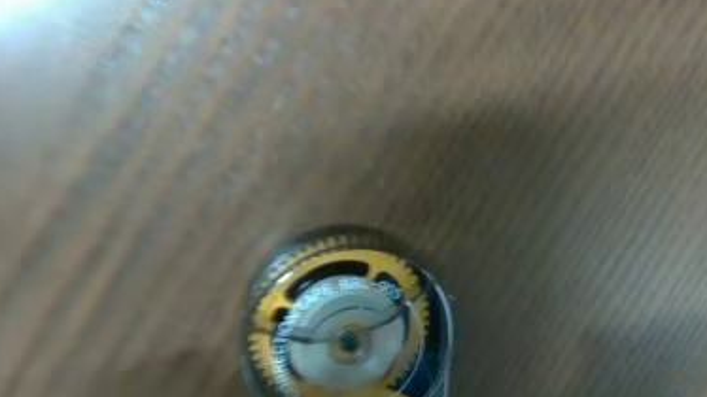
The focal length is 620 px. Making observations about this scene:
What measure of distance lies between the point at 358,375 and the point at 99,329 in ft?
0.188

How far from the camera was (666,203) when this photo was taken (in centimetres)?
15.9

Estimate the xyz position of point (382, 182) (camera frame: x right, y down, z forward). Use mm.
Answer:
(7, -4, 140)

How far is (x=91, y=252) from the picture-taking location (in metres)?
0.130

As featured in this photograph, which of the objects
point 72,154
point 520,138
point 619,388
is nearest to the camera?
point 72,154

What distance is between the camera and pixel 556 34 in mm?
141

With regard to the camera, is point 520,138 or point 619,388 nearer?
point 520,138

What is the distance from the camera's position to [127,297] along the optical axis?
0.134 m

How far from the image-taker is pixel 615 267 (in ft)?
0.527

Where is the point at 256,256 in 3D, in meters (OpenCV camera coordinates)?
(-0.021, 0.013, 0.138)

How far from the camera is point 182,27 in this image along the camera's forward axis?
0.123m

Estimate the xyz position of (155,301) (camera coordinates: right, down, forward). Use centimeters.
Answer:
(-4.3, 2.3, 13.5)

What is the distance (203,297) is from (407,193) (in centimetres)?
5.1

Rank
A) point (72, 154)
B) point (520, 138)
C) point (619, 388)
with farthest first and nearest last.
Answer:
point (619, 388), point (520, 138), point (72, 154)

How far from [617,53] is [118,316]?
0.425 ft

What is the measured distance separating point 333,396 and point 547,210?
69 mm

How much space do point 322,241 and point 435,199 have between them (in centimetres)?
2.8

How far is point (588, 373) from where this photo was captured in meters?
0.167

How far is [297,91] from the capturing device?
131 millimetres

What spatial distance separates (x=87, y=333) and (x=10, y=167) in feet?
0.125

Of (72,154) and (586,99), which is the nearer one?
(72,154)

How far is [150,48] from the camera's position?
0.123 m

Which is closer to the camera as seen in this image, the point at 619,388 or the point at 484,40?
the point at 484,40
